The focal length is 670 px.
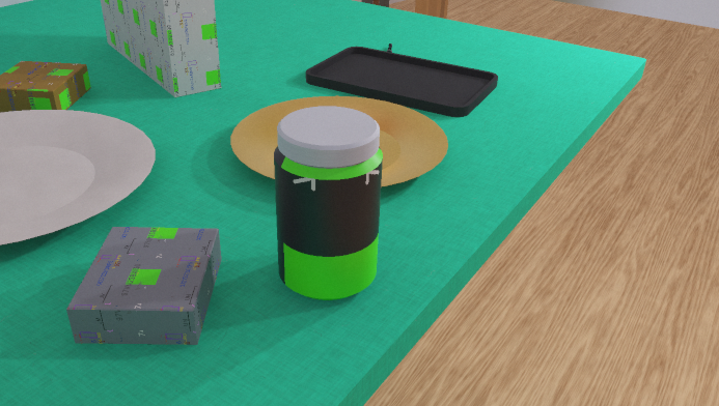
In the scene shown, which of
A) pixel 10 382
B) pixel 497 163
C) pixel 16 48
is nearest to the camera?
pixel 10 382

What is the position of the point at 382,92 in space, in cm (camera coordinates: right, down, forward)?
(2.6, -12.4, 74.9)

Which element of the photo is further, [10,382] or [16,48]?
[16,48]

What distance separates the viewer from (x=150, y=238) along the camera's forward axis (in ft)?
1.491

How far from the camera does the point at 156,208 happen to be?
54.1 centimetres

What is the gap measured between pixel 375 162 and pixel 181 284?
142 millimetres

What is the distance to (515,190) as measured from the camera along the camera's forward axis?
1.924 ft

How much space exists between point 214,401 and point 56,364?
100 mm

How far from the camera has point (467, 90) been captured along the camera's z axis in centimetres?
78.3

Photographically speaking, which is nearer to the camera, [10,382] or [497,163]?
[10,382]

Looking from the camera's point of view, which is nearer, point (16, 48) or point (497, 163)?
point (497, 163)

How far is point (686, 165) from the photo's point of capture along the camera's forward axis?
2663 millimetres

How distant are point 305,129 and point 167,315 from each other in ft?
0.452

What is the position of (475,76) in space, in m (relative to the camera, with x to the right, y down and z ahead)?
(0.143, -0.156, 0.822)

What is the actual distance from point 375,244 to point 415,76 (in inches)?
16.65

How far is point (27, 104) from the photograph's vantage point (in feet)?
2.236

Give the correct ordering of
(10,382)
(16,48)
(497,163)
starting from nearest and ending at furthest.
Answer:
(10,382)
(497,163)
(16,48)

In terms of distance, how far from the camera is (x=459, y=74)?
831 millimetres

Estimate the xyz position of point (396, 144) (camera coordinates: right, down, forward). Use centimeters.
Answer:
(3.6, -5.7, 64.9)

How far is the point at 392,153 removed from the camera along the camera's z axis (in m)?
0.631

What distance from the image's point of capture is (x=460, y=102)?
0.751m

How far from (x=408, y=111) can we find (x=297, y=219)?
0.312 meters
